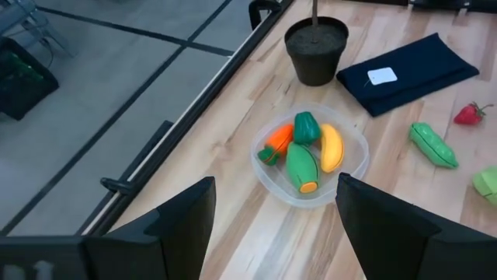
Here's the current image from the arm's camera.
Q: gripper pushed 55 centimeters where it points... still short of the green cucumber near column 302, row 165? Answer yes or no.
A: no
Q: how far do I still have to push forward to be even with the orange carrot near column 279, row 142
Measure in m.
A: approx. 0.315 meters
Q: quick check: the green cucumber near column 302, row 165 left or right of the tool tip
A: right
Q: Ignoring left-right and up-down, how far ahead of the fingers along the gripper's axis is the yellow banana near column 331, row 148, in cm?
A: approx. 29.2 centimeters
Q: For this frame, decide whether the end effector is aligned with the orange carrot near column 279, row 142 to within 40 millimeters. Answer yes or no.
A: no
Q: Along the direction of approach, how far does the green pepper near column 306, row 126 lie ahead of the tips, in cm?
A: approx. 31.0 centimeters
